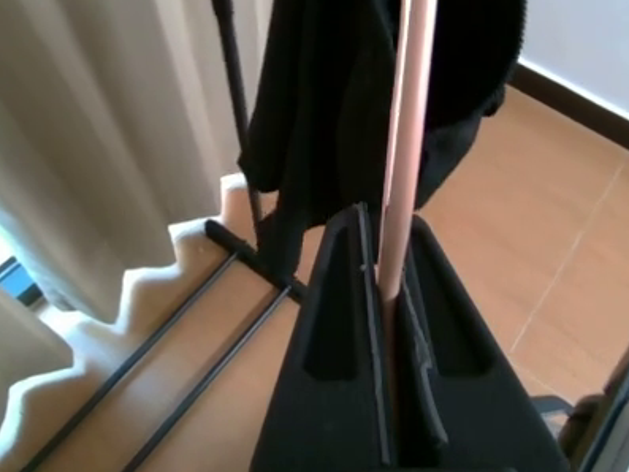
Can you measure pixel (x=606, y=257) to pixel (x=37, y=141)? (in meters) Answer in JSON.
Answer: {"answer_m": 1.328}
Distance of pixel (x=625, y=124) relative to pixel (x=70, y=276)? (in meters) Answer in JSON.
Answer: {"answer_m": 1.510}
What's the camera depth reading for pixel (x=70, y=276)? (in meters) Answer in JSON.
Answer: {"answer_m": 1.033}
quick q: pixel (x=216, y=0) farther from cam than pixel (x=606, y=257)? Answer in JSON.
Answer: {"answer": false}
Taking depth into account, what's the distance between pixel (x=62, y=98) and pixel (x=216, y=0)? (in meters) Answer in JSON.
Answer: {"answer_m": 0.349}
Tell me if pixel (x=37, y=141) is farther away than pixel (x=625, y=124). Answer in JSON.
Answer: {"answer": false}
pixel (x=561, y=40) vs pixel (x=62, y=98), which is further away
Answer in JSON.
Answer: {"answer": "pixel (x=561, y=40)"}
